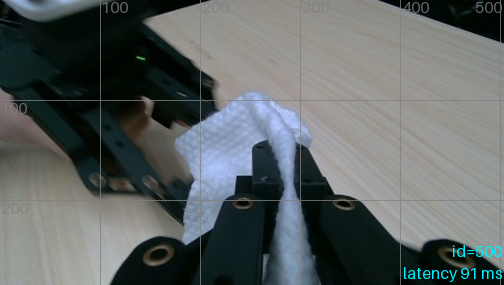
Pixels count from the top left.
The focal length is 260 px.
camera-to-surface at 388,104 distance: 0.255 m
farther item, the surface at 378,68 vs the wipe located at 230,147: the surface at 378,68
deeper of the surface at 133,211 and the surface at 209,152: the surface at 133,211
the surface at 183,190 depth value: 0.117 m
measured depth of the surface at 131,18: 0.110 m
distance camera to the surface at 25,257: 0.167 m
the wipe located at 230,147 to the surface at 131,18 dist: 0.072 m
